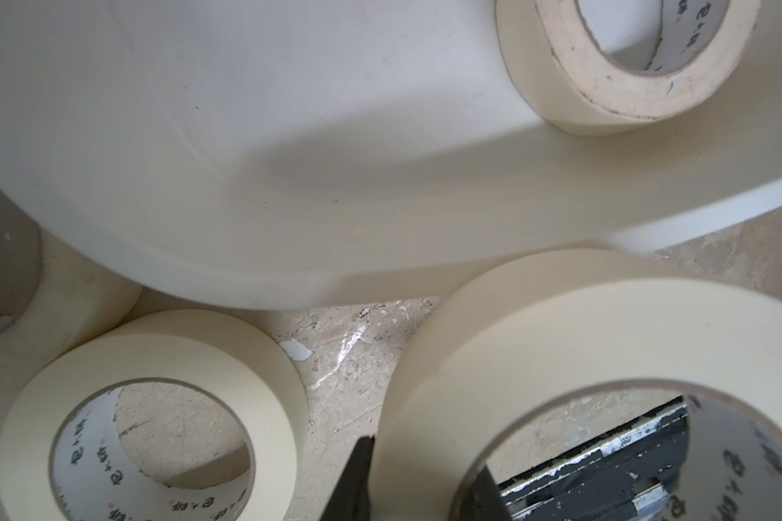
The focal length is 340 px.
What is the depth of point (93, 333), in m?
0.144
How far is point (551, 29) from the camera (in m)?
0.142
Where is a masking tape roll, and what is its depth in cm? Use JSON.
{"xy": [105, 520], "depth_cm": 15.5}
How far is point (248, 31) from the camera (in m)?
0.155
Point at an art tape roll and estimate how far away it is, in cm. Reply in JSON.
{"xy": [606, 70], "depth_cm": 14.8}
